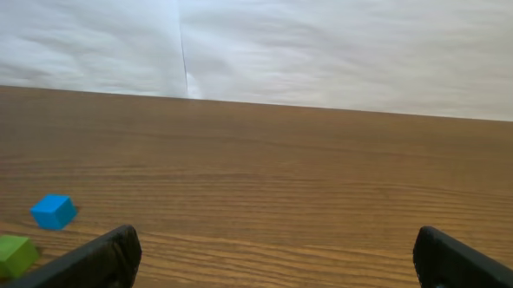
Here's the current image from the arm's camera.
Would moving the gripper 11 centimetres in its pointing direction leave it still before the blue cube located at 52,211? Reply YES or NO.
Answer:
YES
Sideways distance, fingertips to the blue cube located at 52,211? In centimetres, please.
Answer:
left: 24.4 centimetres
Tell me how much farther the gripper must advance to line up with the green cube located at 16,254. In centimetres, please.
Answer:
10.4 centimetres
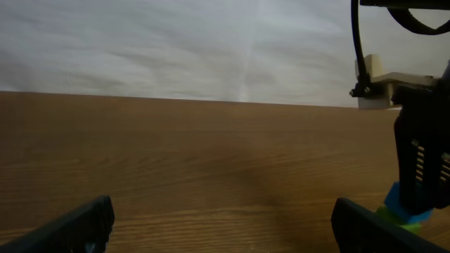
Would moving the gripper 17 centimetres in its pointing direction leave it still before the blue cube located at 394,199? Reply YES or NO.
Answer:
NO
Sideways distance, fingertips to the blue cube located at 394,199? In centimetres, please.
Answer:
right: 16.7 centimetres
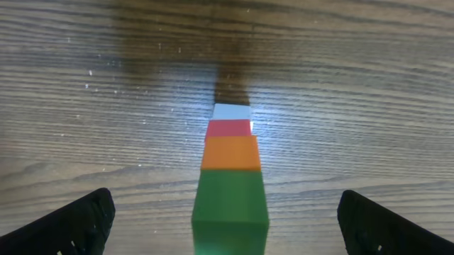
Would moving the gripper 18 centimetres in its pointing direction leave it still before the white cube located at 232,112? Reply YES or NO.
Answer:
NO
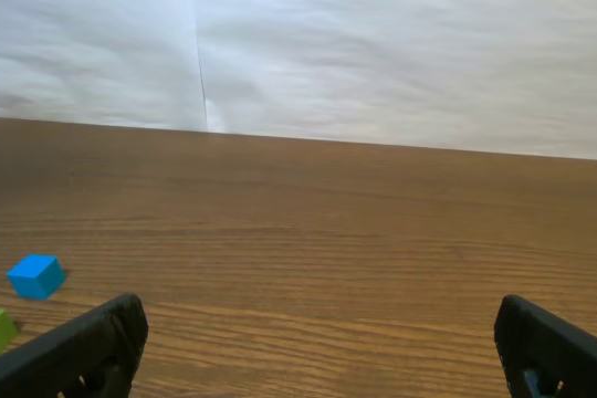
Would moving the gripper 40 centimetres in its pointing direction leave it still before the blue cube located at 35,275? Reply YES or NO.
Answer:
NO
